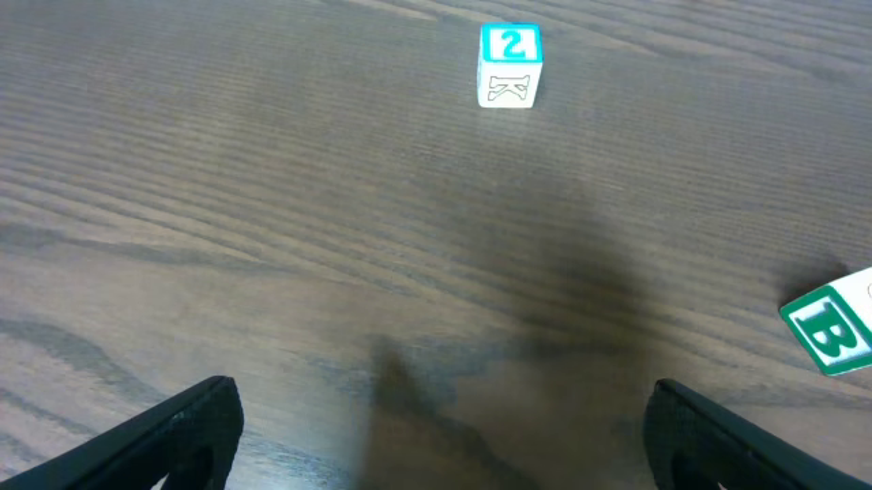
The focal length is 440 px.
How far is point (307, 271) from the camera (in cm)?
19.4
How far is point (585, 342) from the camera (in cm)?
17.9
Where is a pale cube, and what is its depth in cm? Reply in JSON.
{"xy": [510, 42], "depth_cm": 21.8}
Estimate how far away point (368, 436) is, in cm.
16.3
